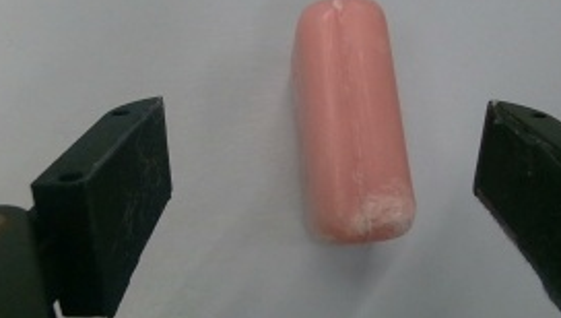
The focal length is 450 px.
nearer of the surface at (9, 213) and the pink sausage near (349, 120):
The surface at (9, 213).
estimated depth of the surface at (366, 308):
6.8 in.
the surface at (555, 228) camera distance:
3.1 in.
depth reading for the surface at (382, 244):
7.0 in.
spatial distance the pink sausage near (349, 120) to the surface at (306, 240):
2.5 in.
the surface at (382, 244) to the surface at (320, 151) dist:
2.4 in.
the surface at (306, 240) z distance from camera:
7.0 in.
